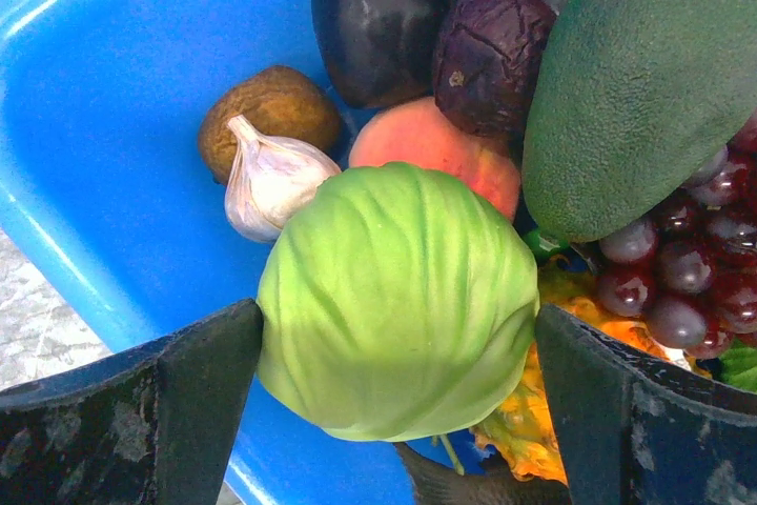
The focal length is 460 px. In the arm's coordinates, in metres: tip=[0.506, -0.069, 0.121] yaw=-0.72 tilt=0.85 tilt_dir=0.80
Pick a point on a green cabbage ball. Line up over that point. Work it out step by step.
Green cabbage ball: pixel (399, 297)
Spot straight below the gripper: (396, 308)
Offset right in the picture ≈ 0.000 m
Offset up in the picture ≈ 0.008 m
Picture right, in the arm's axes = (cos(yaw), sin(yaw)) = (cos(-0.72), sin(-0.72)) = (0.752, -0.659)
Picture up, in the arm's axes = (-sin(yaw), cos(yaw)) = (0.659, 0.752)
Move = offset right × picture right + offset up × picture up = 0.000 × (0.752, -0.659) + 0.008 × (0.659, 0.752) = (0.005, 0.006) m
New position = tip + move = (0.506, -0.069) + (0.005, 0.006) = (0.511, -0.063) m
Length of the move = √(0.005² + 0.006²) = 0.008 m
Lined up to begin with (within 0.02 m)? 0.008 < 0.02, so yes
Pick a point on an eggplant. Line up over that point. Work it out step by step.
Eggplant: pixel (377, 34)
Spot straight below the gripper: (396, 308)
Offset right in the picture ≈ -0.008 m
Offset up in the picture ≈ 0.100 m
Picture right, in the arm's axes = (cos(yaw), sin(yaw)) = (cos(-0.72), sin(-0.72)) = (0.752, -0.659)
Picture up, in the arm's axes = (-sin(yaw), cos(yaw)) = (0.659, 0.752)
Move = offset right × picture right + offset up × picture up = -0.008 × (0.752, -0.659) + 0.100 × (0.659, 0.752) = (0.060, 0.080) m
New position = tip + move = (0.506, -0.069) + (0.060, 0.080) = (0.566, 0.011) m
Length of the move = √(0.060² + 0.080²) = 0.100 m
Lined up to begin with (within 0.02 m)? 0.100 ≥ 0.02, so no
